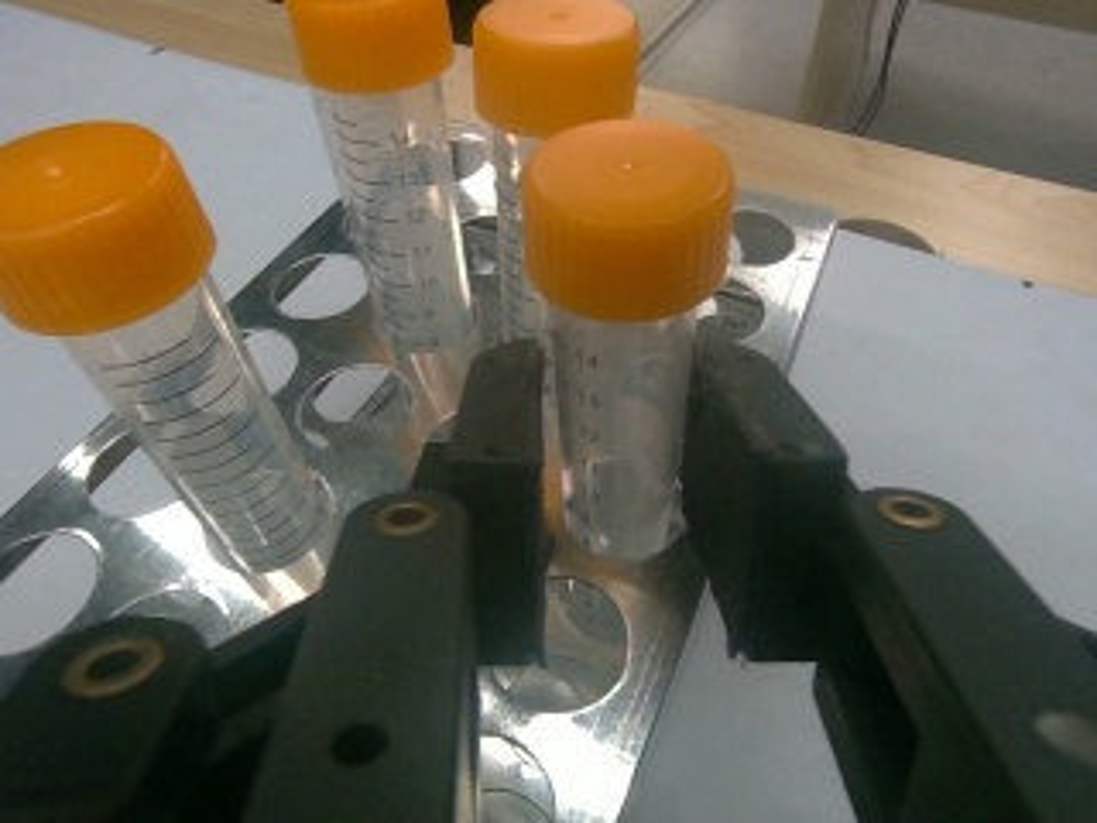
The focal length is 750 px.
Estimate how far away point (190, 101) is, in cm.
33.5
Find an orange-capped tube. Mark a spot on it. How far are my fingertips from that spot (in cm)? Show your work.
Where the fingertips would meet: pixel (620, 455), depth ~ 11.2 cm
Orange-capped tube: pixel (73, 224), depth ~ 6.5 cm
Forward = object depth - fingertip depth = 6.5 - 11.2 = -4.7 cm
Right of the fingertips ~ -5.2 cm
Down from the fingertips ~ -2.3 cm
Distance = sqrt(forward**2 + right**2 + down**2) = sqrt((-4.7)**2 + (-5.2)**2 + (-2.3)**2) = 7.4 cm
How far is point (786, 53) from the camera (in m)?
1.816
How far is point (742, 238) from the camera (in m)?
0.152
